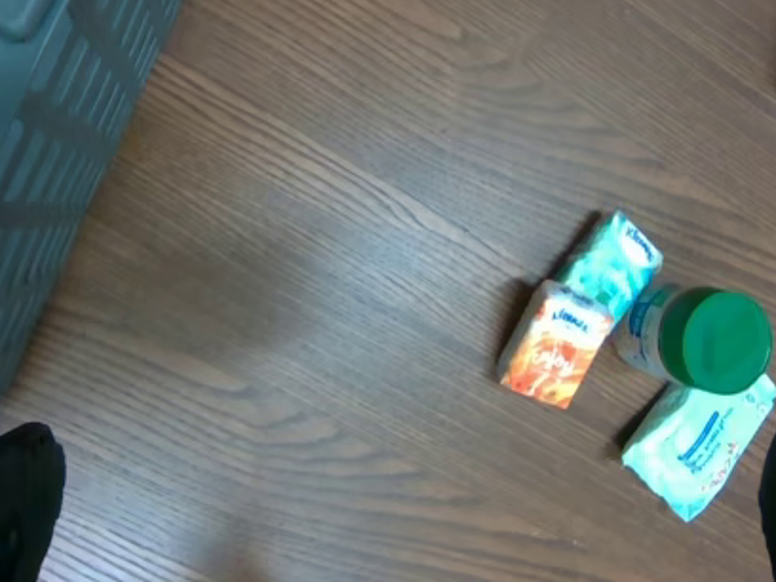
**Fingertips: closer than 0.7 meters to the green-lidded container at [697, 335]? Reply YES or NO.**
YES

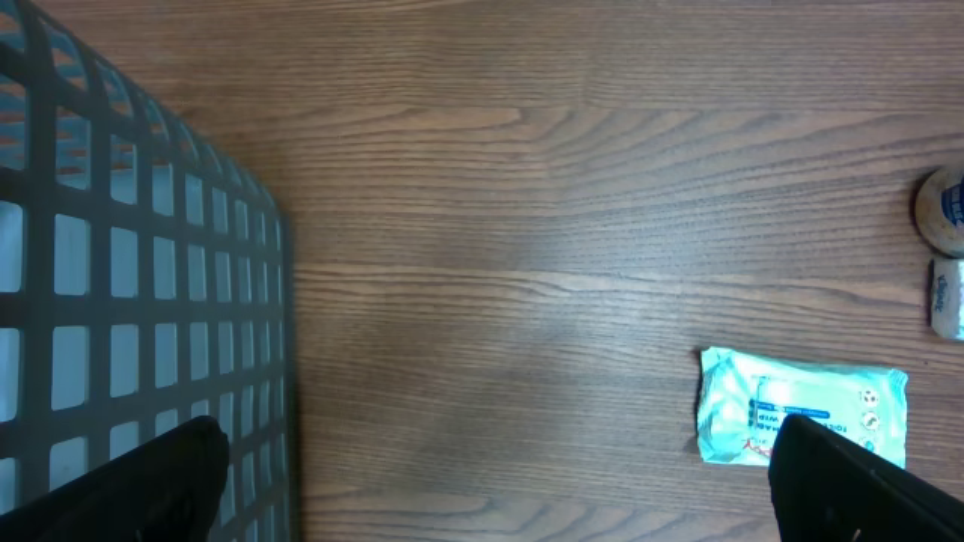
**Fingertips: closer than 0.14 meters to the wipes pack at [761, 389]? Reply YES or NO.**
NO

